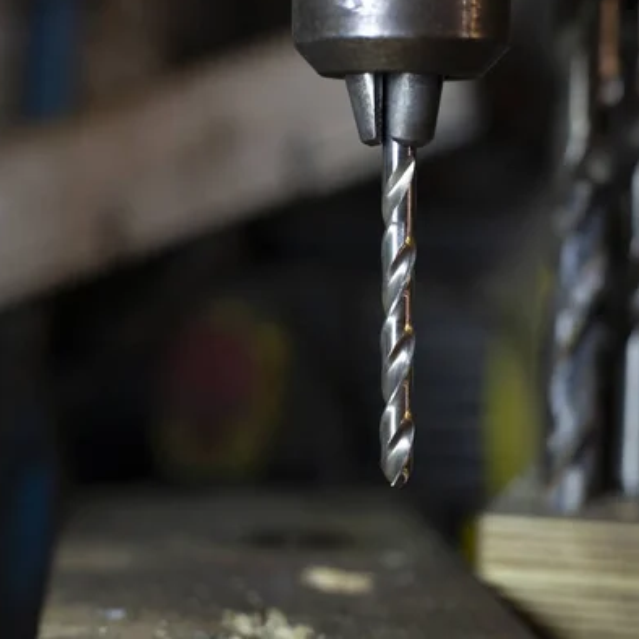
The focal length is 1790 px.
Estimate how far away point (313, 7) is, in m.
0.31
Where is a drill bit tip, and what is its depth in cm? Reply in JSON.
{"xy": [396, 313], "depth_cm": 31.5}
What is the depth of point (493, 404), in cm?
55.8
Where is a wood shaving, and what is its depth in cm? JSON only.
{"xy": [338, 581], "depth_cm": 40.4}
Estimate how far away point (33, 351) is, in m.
0.53
